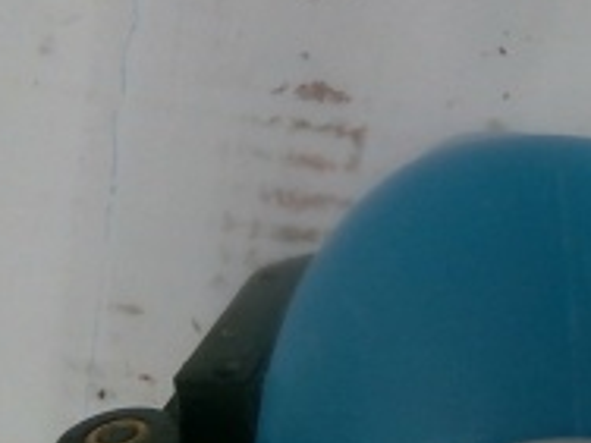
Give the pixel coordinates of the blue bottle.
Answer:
(554, 309)

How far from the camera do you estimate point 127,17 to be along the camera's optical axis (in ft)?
0.72

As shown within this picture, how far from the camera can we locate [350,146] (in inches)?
8.25

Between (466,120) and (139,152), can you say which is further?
(139,152)

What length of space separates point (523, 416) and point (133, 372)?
0.620 feet

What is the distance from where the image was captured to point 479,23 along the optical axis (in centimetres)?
19.8

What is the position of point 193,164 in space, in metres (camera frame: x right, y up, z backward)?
(-0.030, 0.017, -0.221)

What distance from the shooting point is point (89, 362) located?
0.773 feet

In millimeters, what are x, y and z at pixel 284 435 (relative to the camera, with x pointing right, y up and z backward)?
(-1, -23, -74)

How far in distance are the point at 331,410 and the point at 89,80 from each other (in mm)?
178

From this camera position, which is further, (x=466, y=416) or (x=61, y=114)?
(x=61, y=114)

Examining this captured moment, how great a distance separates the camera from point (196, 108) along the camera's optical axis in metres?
0.22

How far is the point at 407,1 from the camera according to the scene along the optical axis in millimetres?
202

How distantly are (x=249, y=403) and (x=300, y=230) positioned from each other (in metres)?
0.14

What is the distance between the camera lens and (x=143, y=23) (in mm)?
220

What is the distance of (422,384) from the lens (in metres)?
0.07
